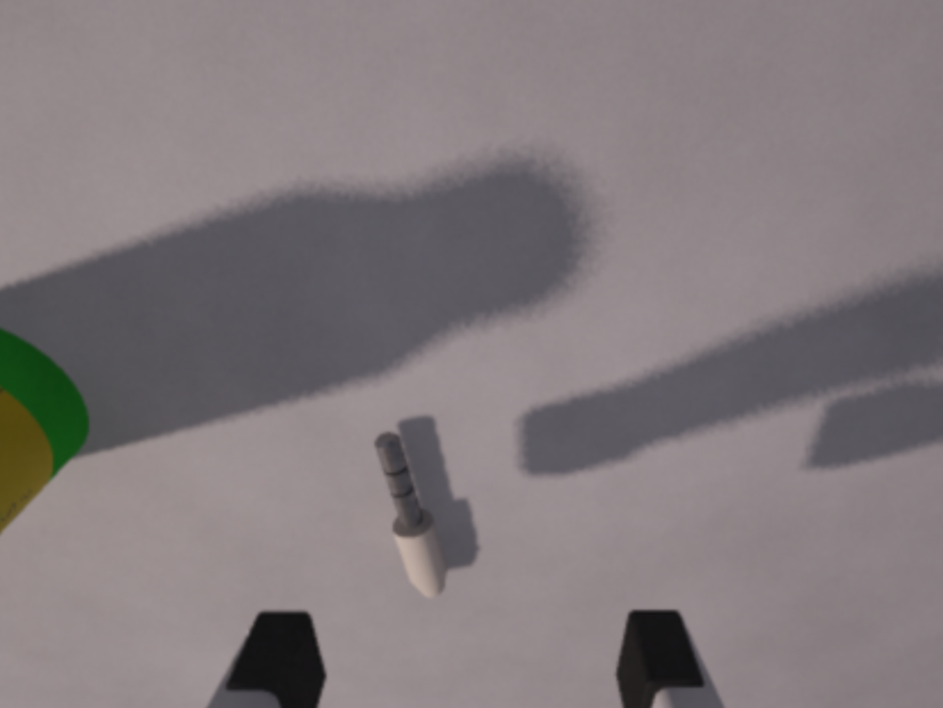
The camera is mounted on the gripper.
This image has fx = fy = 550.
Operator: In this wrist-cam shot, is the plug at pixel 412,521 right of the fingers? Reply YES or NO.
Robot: NO
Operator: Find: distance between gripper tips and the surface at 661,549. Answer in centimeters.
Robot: 8.3 cm
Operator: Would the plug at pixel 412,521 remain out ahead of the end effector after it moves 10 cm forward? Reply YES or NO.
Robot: NO
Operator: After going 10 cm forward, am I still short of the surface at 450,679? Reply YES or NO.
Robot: NO
